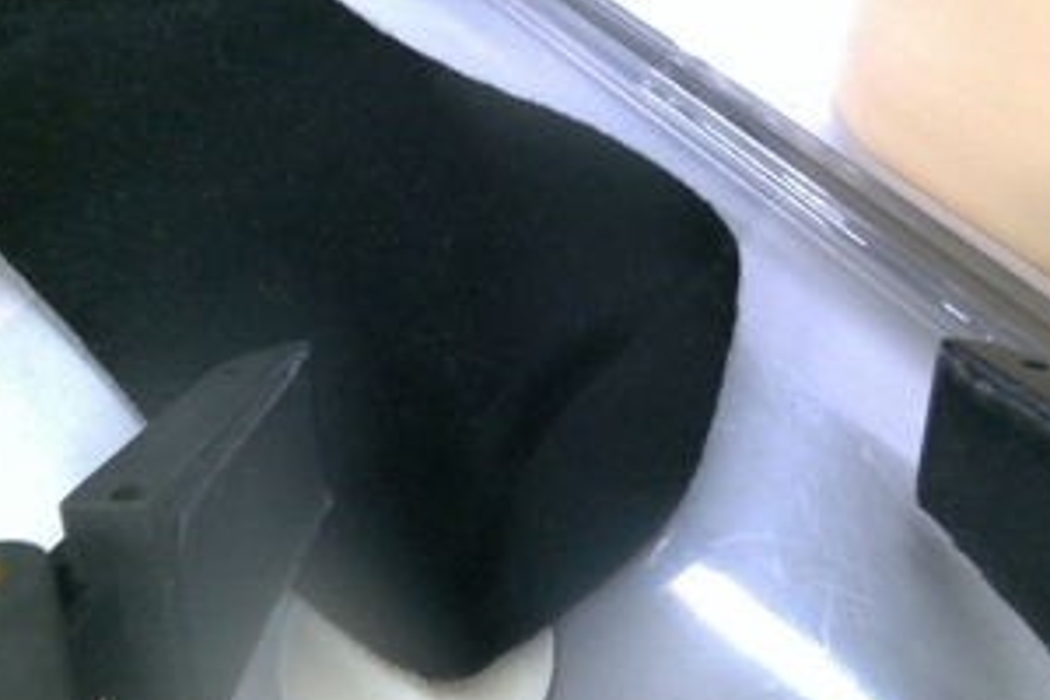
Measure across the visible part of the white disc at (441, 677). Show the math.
True size ≈ 3.6 cm
Opposite edges: (281, 677), (551, 677)
Apparent size = 551 − 281 = 270 px
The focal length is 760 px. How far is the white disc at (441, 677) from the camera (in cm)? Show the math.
Depth = focal length × true size ÷ apparent size = 760 × 3.6 ÷ 270 = 10.1 cm
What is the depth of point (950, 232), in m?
0.13
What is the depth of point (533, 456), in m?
0.10
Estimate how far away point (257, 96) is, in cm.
14.4
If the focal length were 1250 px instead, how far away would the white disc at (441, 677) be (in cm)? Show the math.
Depth = focal length × true size ÷ apparent size = 1250 × 3.6 ÷ 270 = 16.7 cm
